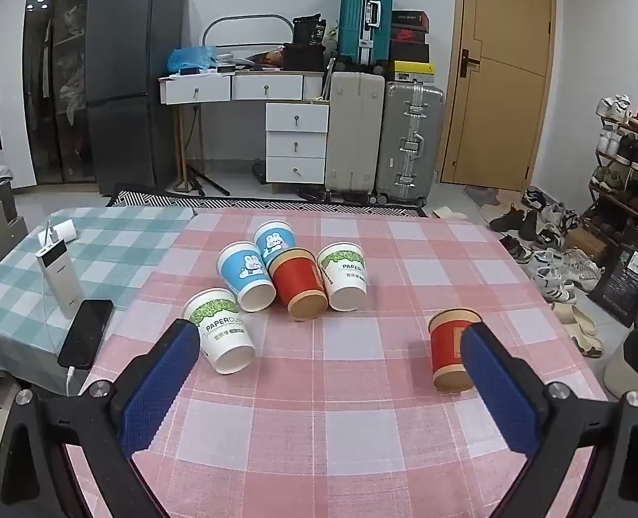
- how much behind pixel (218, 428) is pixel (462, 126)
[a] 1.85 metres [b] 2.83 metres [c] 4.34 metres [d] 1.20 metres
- a
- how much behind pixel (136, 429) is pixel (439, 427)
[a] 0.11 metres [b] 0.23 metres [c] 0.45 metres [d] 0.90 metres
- b
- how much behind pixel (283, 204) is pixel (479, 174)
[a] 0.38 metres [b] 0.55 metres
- b
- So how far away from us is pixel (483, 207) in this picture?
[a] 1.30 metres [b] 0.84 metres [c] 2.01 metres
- c
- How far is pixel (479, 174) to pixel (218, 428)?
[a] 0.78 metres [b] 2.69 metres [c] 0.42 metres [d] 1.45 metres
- b
